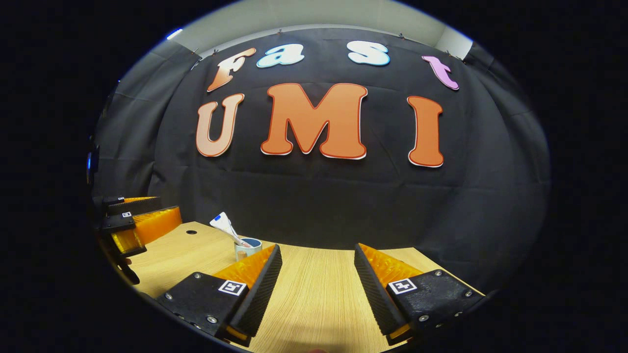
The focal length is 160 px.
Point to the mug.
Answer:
(248,251)

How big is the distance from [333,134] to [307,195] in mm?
273

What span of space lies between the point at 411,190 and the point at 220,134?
0.879m

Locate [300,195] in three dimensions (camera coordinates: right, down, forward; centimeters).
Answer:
(-5.6, 6.3, 58.5)

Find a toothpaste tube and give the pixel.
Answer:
(234, 233)

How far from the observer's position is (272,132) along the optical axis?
0.571 meters

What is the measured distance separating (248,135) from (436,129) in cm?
80.3

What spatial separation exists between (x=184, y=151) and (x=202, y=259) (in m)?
0.677

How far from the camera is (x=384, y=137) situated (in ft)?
1.724

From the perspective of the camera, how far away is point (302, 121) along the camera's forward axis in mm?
552

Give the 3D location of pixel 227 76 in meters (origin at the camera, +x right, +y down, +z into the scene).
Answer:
(-0.497, -0.673, 0.592)

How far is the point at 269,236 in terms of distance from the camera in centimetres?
61.7

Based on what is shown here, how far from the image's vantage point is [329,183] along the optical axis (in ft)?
1.864

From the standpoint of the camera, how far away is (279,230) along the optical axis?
0.609 metres

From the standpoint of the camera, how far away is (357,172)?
55.3 cm

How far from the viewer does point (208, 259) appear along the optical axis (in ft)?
1.249
